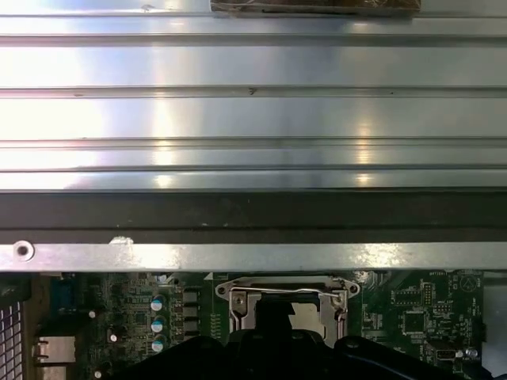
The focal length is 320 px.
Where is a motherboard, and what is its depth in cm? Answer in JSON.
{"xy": [423, 313], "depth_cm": 22.9}
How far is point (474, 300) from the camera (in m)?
0.23
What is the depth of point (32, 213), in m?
0.07
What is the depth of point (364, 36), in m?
0.25
